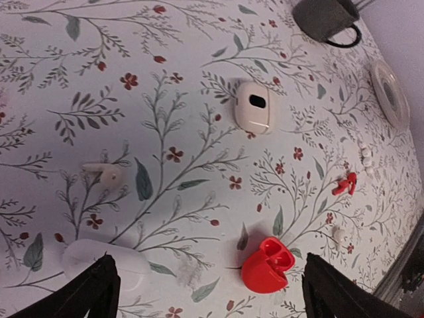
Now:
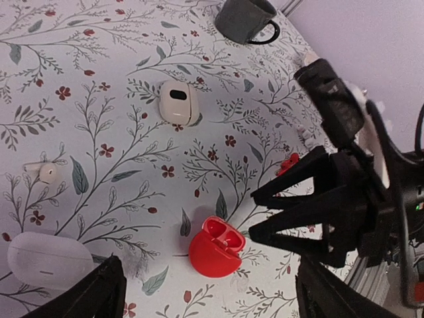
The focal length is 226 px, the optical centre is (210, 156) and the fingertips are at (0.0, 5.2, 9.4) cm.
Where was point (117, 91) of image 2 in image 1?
[190, 85]
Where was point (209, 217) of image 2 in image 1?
[268, 237]
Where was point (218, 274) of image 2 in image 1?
[263, 290]
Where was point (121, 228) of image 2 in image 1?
[181, 238]
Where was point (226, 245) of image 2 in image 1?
[276, 263]
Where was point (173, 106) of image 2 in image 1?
[251, 115]
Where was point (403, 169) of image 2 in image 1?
out of view
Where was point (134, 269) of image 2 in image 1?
[187, 278]
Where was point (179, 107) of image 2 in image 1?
[258, 116]
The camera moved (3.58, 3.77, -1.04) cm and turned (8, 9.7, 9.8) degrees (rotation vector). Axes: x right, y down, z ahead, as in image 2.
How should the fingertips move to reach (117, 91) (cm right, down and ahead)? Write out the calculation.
Same point in image 1: (190, 85)
Lens distortion: too large to triangulate
Depth ≈ 22.3 cm
Right of the camera ≈ -9.9 cm
Down from the camera ≈ -6.9 cm
From the fingertips = (right, down, depth) - fingertips = (-9.9, -6.9, 22.3) - (0.0, 5.2, 9.4) = (-9.9, -12.1, 12.9) cm
Would the fingertips close on that exact spot? no
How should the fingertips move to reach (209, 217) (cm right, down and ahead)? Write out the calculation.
Same point in image 1: (268, 237)
Lens distortion: small
With the camera's turn undone = (268, 237) rotated by (-8, -9.7, -9.8) degrees = (247, 263)
Disparity in y = 263 - 217 = 46 px
Pixels from centre = 263 - 156 = 107 px
Depth = (focal length * move down - pixels from centre * move ahead) / disparity = (226 * 3.77 - 107 * (-1.04)) / 46 = (852.02 - (-111.28)) / 46 = 963.3 / 46 = 20.9 cm
Right of the camera ≈ 0.0 cm
Down from the camera ≈ 5.8 cm
From the fingertips = (right, down, depth) - fingertips = (0.0, 5.8, 20.9) - (0.0, 5.2, 9.4) = (0.0, 0.6, 11.5) cm
Would the fingertips close on that exact spot? no
